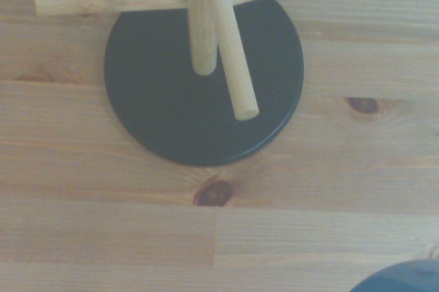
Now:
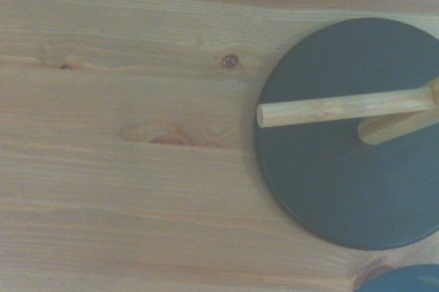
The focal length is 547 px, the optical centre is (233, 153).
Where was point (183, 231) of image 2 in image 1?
[43, 156]
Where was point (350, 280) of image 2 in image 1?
[191, 194]
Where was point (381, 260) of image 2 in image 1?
[217, 176]
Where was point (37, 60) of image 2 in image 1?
out of view
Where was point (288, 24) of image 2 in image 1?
out of view
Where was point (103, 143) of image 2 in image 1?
out of view
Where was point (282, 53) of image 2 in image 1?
hidden
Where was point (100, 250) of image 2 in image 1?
out of view
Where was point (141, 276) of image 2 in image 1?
[4, 194]
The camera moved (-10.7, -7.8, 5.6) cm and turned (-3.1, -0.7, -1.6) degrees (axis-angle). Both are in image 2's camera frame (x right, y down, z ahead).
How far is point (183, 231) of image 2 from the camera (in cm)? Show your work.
Same point in image 1: (43, 156)
Lens distortion: small
Without the rotation = (43, 156) rotated by (3.1, 0.7, 1.6) degrees = (51, 121)
Parallax in x = 51 - 183 = -132 px
Pixels from centre = 51 - 233 = -182 px
Depth = (focal length * move right - pixels from centre * move ahead) / parallax = (547 * (-10.7) - (-182) * 5.6) / (-132) = (-5852.9 - (-1019.2)) / (-132) = -4833.7 / (-132) = 36.6 cm
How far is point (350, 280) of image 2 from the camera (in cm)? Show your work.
Same point in image 1: (191, 194)
Lens distortion: small
Without the rotation = (191, 194) rotated by (3.1, 0.7, 1.6) degrees = (197, 163)
Parallax in x = 197 - 350 = -153 px
Pixels from centre = 197 - 233 = -36 px
Depth = (focal length * move right - pixels from centre * move ahead) / parallax = (547 * (-10.7) - (-36) * 5.6) / (-153) = (-5852.9 - (-201.6)) / (-153) = -5651.3 / (-153) = 36.9 cm
